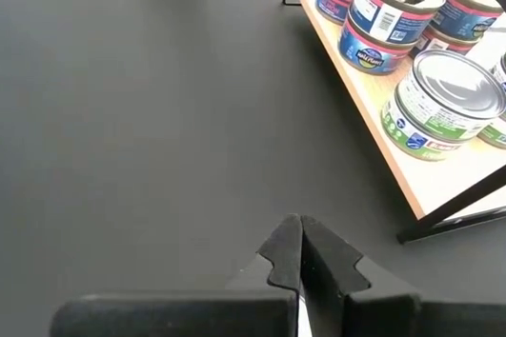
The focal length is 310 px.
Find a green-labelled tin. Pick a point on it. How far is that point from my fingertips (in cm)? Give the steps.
Where the fingertips would meet: pixel (303, 226), depth: about 10.9 cm
Green-labelled tin: pixel (426, 148), depth: about 28.0 cm
Forward = object depth - fingertip depth = 28.0 - 10.9 = 17.1 cm
Right of the fingertips: about 12.9 cm
Down from the fingertips: about -4.2 cm
Distance = sqrt(forward^2 + right^2 + down^2) = sqrt(17.1^2 + 12.9^2 + (-4.2)^2) = 21.8 cm
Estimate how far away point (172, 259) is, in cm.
24.8
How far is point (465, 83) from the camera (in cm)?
26.3
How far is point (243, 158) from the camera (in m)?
0.313
